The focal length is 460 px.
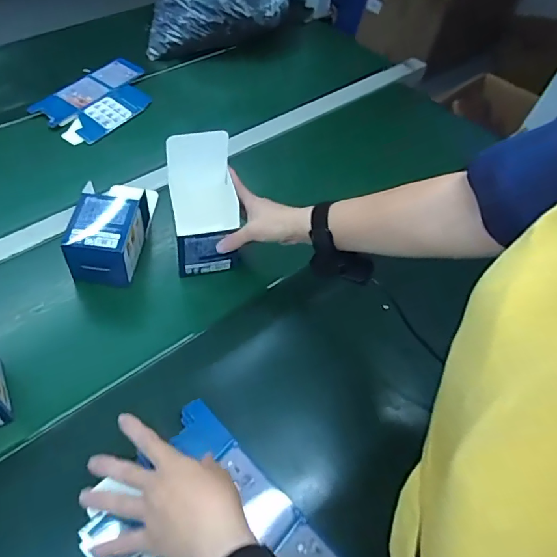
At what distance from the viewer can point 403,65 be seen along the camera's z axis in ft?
3.324

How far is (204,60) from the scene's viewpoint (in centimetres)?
93.9

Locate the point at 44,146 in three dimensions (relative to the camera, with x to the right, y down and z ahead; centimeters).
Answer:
(-41.5, -23.2, 72.9)

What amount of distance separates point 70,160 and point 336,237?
0.495 metres

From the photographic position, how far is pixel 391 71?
3.251ft

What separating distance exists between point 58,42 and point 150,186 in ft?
1.605

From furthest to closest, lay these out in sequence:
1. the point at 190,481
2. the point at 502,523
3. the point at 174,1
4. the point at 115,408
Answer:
the point at 174,1, the point at 115,408, the point at 190,481, the point at 502,523

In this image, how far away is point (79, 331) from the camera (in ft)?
1.937

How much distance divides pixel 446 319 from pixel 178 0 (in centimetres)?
79.1

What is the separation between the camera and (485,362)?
10.09 inches

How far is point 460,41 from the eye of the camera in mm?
2190

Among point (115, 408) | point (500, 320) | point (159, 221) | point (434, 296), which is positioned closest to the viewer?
point (500, 320)

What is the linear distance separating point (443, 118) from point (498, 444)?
37.01 inches

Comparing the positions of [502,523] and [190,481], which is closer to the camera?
[502,523]

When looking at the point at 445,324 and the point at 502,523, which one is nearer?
the point at 502,523

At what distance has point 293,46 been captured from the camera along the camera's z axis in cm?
104.9

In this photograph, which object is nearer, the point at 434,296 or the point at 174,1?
the point at 434,296

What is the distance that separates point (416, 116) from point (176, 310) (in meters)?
0.703

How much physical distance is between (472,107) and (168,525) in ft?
4.411

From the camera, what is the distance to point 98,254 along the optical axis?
1.810 ft

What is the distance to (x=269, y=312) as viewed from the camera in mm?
629

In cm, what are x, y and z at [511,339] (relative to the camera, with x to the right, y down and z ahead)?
(10.6, 2.5, 24.5)

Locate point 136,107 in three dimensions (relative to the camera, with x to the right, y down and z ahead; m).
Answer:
(-0.270, -0.326, 0.798)
